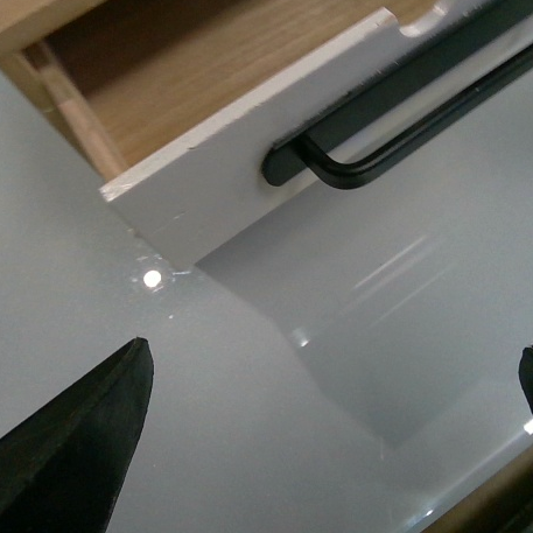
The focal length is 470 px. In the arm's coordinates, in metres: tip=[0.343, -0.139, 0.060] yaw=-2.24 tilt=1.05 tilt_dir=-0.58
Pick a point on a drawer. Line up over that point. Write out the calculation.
Drawer: pixel (189, 75)
Where the gripper would land: (348, 471)
Gap right in the picture: about -0.083 m
Gap up in the picture: about 0.202 m
Picture right, in the arm's axes = (cos(yaw), sin(yaw)) = (cos(-2.24), sin(-2.24)) = (-0.620, -0.784)
Picture up, in the arm's axes = (-sin(yaw), cos(yaw)) = (0.784, -0.620)
Move = gap right * picture right + gap up * picture up = -0.083 * (-0.620, -0.784) + 0.202 * (0.784, -0.620) = (0.210, -0.060) m
Target = tip + move = (0.343, -0.139) + (0.210, -0.060) = (0.553, -0.199) m
Distance to move = sqrt(0.210^2 + (-0.060)^2) = 0.218 m
Already lined up (within 0.02 m)? 0.218 >= 0.02, so no
